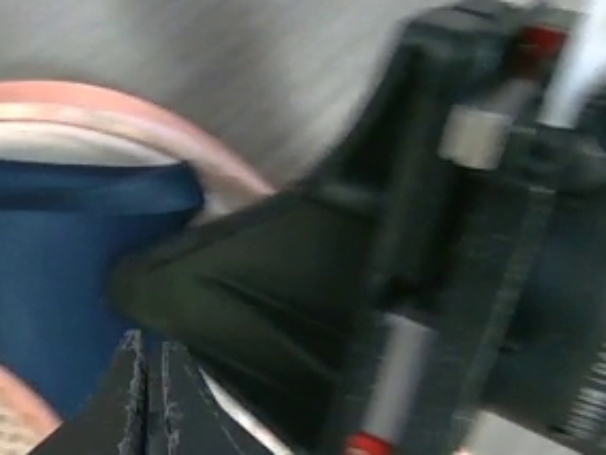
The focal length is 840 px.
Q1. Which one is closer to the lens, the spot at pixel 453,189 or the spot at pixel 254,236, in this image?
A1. spot at pixel 453,189

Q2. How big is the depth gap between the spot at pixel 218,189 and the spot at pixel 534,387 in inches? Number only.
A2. 4.1

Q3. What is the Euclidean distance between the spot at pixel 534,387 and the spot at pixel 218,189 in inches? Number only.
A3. 5.2

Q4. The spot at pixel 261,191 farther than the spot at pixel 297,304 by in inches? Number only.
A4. 3.2

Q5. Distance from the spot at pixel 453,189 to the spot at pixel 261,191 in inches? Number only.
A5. 4.8

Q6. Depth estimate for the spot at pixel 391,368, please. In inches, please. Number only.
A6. 6.4

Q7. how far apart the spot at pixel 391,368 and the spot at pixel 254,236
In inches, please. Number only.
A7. 1.8

